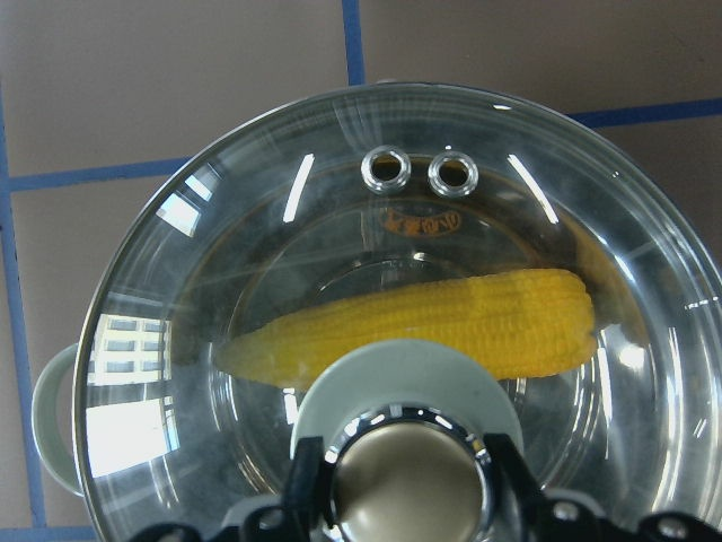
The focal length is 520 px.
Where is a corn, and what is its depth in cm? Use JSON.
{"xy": [522, 322], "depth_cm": 22.7}
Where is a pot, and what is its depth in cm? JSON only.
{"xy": [359, 191], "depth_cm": 23.6}
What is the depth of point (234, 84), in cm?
33.3
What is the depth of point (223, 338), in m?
0.248
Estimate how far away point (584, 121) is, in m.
0.315
